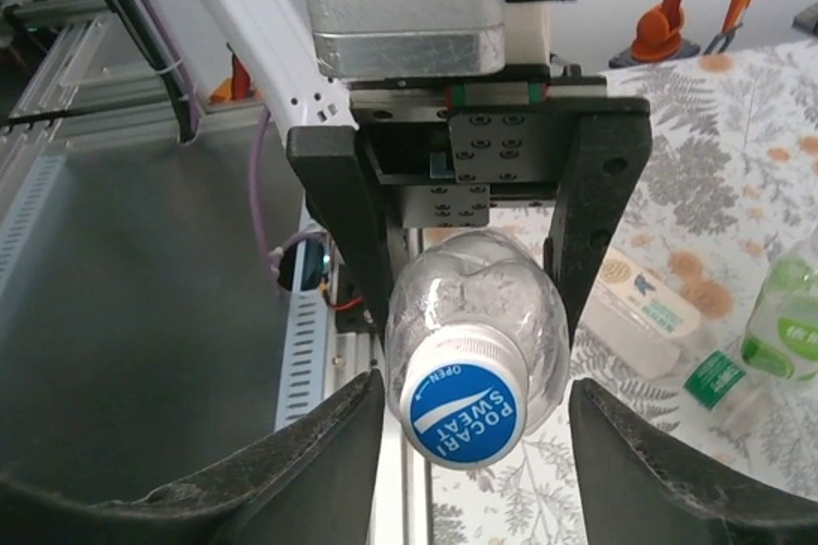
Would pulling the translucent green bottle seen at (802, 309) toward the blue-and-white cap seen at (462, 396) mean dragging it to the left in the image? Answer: yes
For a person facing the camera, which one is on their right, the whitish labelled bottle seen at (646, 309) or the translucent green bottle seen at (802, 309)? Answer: the whitish labelled bottle
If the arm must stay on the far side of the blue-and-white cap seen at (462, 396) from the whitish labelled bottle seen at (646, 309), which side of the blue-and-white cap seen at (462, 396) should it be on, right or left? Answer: left
